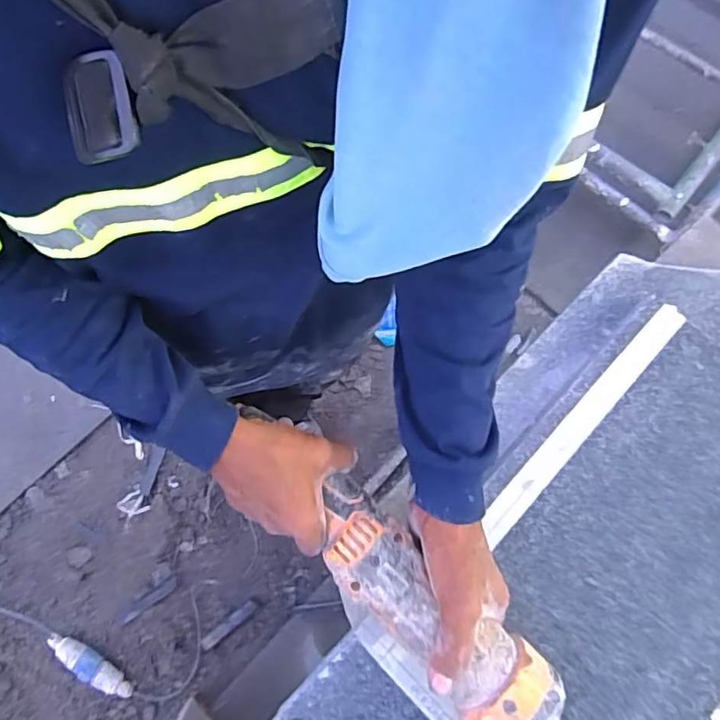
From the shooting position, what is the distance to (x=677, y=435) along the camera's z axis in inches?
23.62

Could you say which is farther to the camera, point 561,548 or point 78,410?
point 78,410

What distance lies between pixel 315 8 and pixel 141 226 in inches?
6.52

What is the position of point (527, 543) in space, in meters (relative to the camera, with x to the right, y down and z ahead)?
(0.144, 0.161, 0.559)

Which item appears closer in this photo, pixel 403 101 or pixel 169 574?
pixel 403 101

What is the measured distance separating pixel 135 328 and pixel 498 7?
30.5cm

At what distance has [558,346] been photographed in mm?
634

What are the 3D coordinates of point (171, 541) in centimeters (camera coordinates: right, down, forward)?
(-41.7, 39.1, 124.0)

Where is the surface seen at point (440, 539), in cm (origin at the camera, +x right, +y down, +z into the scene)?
(5.4, 12.8, 44.5)

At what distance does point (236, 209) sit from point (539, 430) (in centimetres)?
39.6

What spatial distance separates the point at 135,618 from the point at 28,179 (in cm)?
115.7

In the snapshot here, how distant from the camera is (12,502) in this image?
1181mm

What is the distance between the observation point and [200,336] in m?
0.44

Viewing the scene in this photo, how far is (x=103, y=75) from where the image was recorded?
0.19 meters

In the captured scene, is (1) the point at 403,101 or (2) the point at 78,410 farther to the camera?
(2) the point at 78,410

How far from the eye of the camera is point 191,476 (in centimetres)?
128.5

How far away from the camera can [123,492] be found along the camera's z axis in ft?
4.10

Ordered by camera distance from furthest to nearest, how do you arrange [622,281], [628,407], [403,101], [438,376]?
1. [622,281]
2. [628,407]
3. [438,376]
4. [403,101]

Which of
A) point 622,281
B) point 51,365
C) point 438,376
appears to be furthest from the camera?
point 622,281

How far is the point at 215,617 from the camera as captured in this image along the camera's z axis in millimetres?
1210

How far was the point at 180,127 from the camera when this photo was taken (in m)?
0.23

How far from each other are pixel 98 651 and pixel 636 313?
1155 millimetres

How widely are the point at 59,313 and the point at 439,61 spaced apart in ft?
0.96
